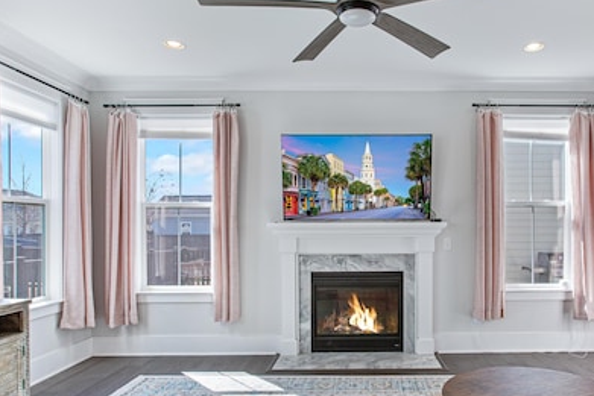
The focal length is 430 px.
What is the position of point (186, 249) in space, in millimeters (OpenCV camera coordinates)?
(-1111, 555, 4677)

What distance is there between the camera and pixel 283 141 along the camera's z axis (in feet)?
14.5

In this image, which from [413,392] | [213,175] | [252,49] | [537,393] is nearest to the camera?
[537,393]

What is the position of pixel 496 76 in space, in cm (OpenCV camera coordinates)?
(196, -118, 412)

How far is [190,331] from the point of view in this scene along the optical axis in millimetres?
4507

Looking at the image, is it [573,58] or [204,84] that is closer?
[573,58]

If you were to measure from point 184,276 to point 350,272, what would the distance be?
1.72m

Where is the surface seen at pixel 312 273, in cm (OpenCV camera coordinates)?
(17, 78, 436)

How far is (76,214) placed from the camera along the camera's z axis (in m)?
4.34

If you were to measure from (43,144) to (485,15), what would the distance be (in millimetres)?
3895

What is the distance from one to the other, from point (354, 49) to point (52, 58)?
258 centimetres

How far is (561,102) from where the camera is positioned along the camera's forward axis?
417 cm

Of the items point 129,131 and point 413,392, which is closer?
point 413,392

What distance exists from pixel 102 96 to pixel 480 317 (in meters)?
4.36

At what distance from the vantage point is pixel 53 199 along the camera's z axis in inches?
171

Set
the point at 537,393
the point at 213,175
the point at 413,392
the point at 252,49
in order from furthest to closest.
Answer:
the point at 213,175
the point at 252,49
the point at 413,392
the point at 537,393

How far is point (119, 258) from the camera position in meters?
4.46

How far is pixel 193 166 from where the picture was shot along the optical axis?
15.6 ft

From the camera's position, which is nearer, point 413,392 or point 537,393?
point 537,393

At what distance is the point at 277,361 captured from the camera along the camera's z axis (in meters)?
4.04

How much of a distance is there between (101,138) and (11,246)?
1.33m

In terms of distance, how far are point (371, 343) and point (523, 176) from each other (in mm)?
2341

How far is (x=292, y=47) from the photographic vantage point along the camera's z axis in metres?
3.72
